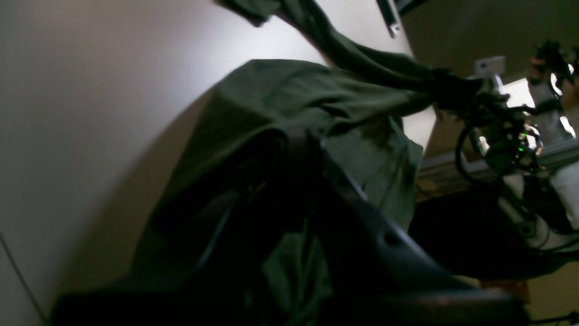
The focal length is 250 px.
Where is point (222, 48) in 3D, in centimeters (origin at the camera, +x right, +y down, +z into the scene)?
(-6.2, -10.1, 21.1)

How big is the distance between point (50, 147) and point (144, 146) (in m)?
0.040

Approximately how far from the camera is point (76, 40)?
13.0 centimetres

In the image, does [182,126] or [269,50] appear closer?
[182,126]

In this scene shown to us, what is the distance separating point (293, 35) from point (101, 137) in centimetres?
25.8

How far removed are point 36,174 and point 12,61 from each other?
5.4 cm

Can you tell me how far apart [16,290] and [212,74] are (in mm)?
164

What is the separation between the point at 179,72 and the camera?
173 mm

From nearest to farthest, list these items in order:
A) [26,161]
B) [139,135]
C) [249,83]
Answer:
[26,161] → [139,135] → [249,83]

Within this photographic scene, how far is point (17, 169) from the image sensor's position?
0.335 feet

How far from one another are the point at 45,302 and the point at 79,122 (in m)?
0.082

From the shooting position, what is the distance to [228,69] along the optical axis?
0.692 feet

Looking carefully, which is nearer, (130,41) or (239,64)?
(130,41)

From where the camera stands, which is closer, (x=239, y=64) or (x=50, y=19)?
(x=50, y=19)

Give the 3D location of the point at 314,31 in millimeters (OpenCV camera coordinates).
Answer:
(29, -194, 356)

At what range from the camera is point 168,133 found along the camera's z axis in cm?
15.6

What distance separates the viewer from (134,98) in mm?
146

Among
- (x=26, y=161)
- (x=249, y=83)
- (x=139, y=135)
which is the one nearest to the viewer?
(x=26, y=161)

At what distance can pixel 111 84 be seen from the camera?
0.138 meters

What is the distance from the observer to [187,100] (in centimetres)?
17.3

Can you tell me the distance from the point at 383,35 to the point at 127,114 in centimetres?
75.7

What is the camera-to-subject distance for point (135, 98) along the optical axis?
147 mm

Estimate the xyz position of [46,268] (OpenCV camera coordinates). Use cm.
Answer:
(-10.4, 4.3, 10.1)
